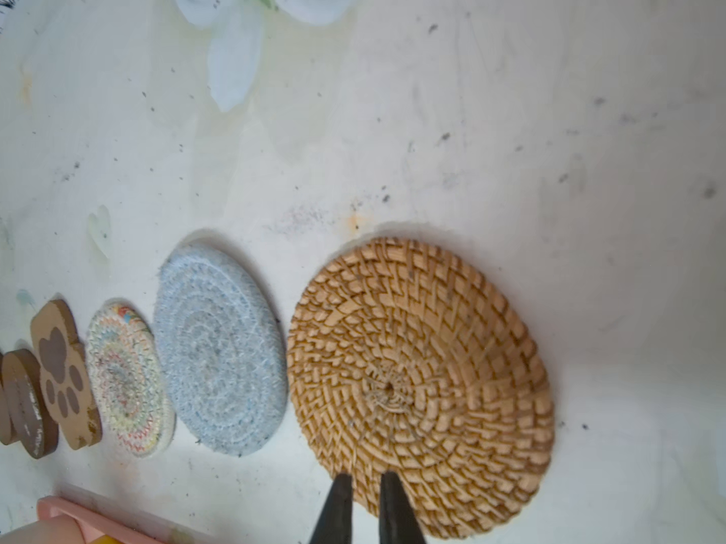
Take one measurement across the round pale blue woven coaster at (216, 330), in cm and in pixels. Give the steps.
Physical size ≈ 10.5 cm
Opposite edges: (197, 243), (244, 454)
Size in the image = √((244 − 197)² + (454 − 243)²) = 216 px
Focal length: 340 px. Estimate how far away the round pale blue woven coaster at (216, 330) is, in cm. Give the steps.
Distance from the camera = focal length × physical size ÷ size in the image = 340 × 10.5 ÷ 216 = 16.5 cm
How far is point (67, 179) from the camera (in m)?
0.25
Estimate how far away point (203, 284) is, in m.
0.18
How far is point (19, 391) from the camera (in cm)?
35.4
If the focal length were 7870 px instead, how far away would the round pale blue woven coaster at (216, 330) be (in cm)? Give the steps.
Distance from the camera = focal length × physical size ÷ size in the image = 7870 × 10.5 ÷ 216 = 382.6 cm
